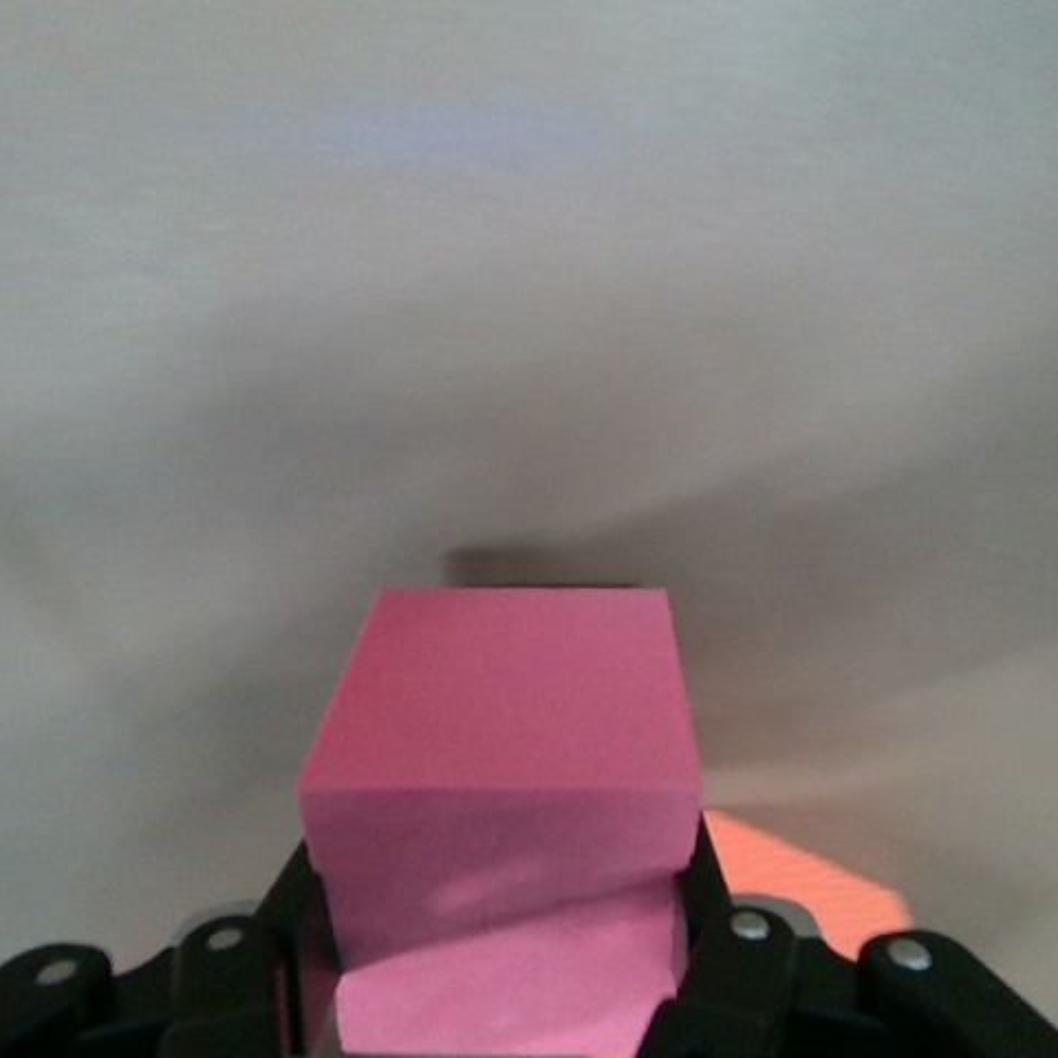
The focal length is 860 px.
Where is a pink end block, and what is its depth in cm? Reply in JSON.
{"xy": [501, 772], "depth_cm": 12.7}
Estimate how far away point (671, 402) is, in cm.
17.3
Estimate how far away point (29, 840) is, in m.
0.230
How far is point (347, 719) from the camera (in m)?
0.138
